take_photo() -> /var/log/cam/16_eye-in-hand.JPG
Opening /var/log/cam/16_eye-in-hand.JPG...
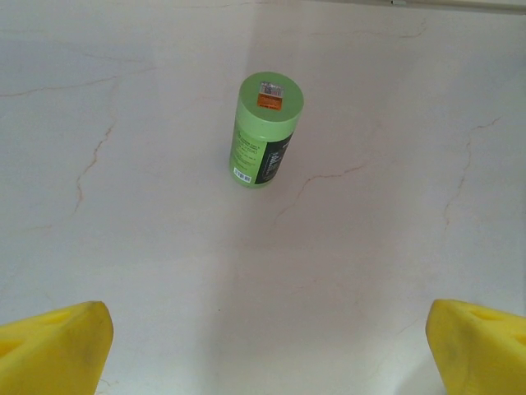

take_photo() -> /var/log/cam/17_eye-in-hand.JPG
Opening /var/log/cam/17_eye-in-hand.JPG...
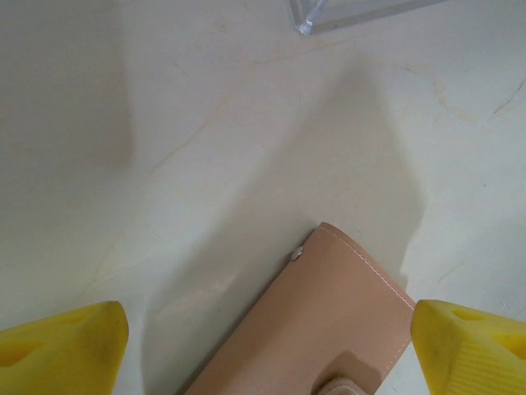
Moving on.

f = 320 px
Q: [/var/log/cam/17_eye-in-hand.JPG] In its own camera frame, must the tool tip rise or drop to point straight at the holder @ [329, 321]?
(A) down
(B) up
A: (A)
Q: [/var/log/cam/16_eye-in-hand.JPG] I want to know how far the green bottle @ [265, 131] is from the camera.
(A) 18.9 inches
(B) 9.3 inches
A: (B)
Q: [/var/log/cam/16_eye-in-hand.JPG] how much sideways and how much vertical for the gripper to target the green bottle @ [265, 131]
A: 0.1 inches left, then 0.5 inches up
